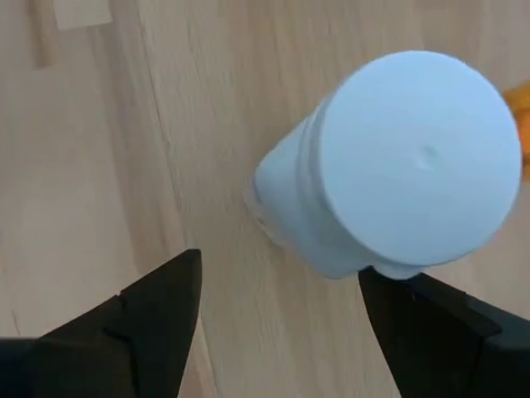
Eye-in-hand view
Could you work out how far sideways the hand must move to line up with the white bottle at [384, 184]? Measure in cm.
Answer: 1.3 cm to the right
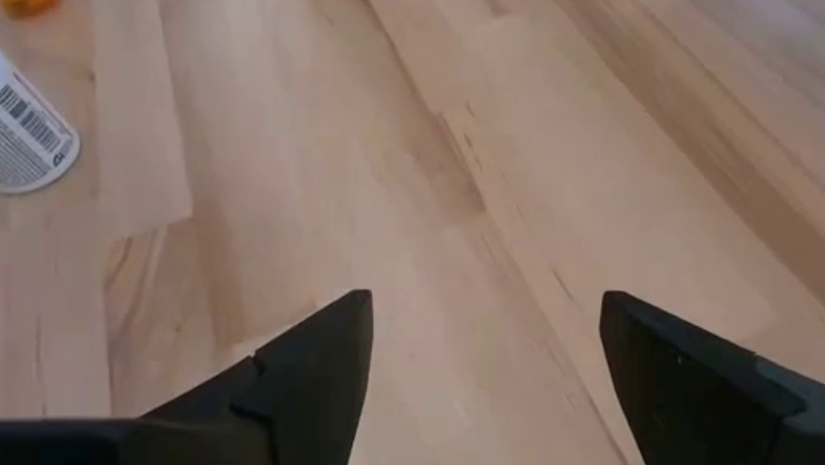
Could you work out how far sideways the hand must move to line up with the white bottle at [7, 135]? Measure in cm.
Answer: 22.4 cm to the left
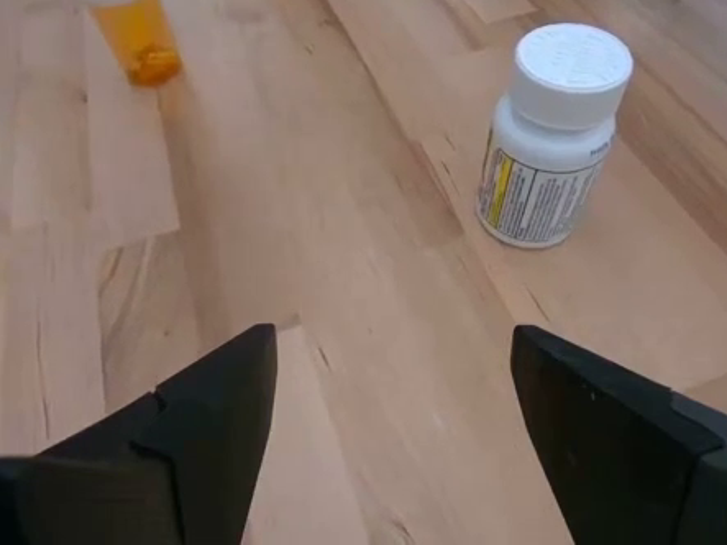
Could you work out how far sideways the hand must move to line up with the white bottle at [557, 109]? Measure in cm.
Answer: 6.6 cm to the right
